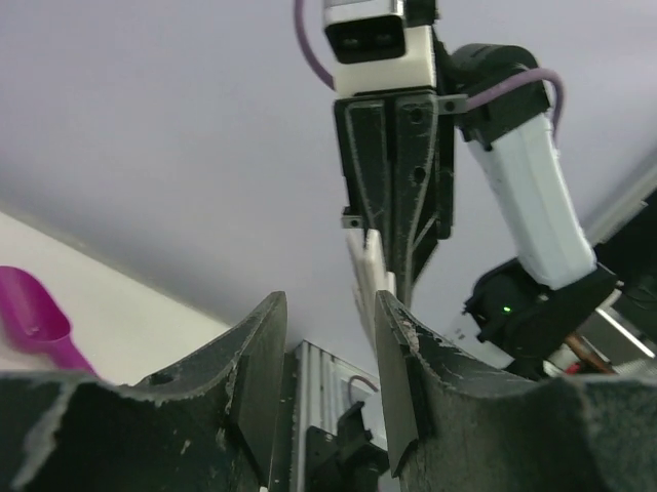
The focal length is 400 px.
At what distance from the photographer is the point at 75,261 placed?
0.624 metres

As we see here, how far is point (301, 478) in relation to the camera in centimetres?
56.2

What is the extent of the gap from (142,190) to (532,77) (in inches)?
24.13

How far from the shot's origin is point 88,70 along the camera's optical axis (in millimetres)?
595

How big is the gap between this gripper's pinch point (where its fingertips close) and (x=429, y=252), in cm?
13.5

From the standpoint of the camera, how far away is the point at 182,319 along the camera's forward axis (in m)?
0.670

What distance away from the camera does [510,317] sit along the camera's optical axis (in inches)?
16.18

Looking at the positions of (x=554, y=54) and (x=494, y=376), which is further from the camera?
(x=554, y=54)

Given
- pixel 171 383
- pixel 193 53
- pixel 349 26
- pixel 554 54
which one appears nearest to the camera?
pixel 171 383

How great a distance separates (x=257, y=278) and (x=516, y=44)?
0.597m

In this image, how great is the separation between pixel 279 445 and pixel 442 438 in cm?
61.5

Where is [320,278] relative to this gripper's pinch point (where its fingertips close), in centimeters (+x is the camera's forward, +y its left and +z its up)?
(62.7, 2.4, -4.5)

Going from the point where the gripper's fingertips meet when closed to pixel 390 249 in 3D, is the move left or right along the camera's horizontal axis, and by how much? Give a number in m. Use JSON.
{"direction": "right", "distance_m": 0.034}

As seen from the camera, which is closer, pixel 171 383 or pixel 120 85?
pixel 171 383

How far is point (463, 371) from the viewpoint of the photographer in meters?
0.074

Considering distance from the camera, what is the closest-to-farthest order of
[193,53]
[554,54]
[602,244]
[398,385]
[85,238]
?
[398,385], [193,53], [554,54], [85,238], [602,244]

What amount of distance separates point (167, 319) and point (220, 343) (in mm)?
615

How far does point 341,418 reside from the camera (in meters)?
0.545

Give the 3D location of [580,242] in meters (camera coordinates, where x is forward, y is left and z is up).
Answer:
(0.381, -0.236, 0.003)

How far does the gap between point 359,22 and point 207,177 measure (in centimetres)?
52.8

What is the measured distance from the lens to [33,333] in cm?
45.7

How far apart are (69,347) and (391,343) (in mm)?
488

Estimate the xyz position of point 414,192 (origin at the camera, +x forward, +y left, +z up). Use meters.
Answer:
(0.229, -0.045, 0.030)

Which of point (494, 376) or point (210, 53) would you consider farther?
point (210, 53)

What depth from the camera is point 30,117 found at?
618mm

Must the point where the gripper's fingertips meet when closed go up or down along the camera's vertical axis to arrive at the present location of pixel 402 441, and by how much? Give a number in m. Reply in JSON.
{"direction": "down", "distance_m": 0.024}

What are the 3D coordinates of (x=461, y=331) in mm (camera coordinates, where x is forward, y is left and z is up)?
(458, -145, -99)
